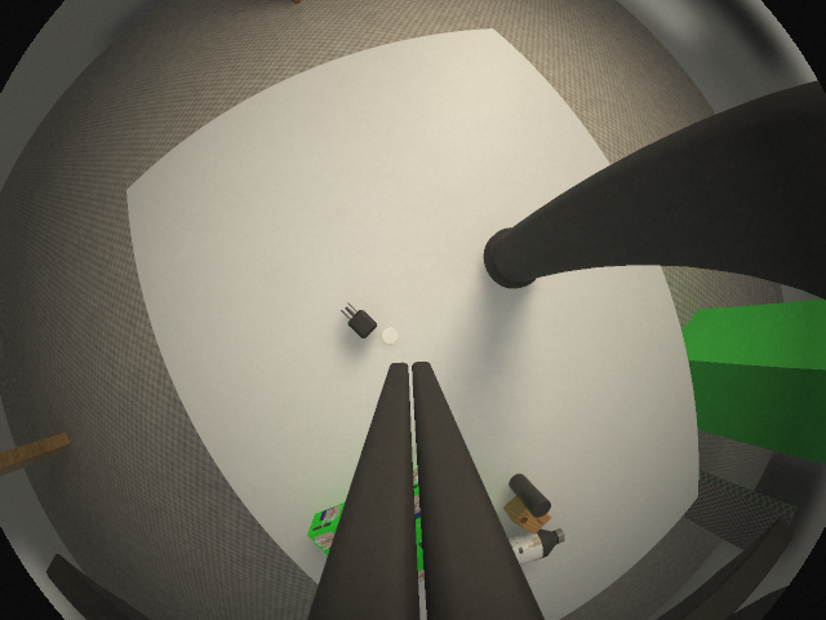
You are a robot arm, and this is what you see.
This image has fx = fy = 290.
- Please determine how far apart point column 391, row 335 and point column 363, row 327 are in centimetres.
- 4 cm
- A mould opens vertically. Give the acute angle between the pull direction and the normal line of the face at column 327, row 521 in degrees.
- 89 degrees
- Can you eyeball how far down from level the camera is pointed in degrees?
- 84 degrees
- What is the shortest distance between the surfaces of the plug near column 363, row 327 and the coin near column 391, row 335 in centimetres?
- 1 cm
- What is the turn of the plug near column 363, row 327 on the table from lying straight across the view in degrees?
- 43 degrees
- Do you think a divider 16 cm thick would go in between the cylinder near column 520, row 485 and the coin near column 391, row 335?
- Yes
